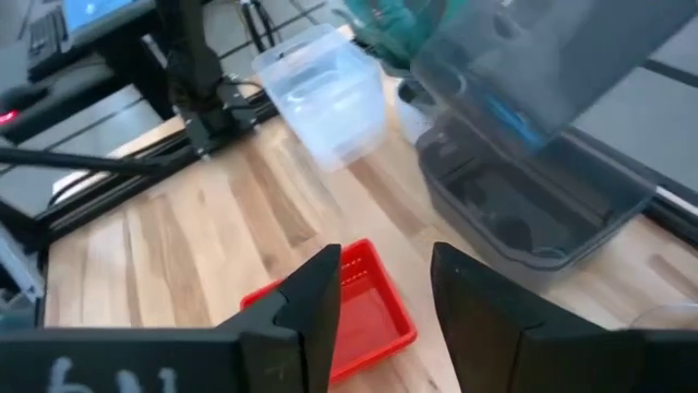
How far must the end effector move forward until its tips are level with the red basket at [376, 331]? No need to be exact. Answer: Roughly 0.22 m.
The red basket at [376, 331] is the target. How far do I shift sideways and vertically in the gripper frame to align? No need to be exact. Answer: Right by 0.02 m, then down by 0.22 m.
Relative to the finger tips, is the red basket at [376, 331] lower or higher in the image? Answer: Lower.
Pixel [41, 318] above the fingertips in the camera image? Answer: No.
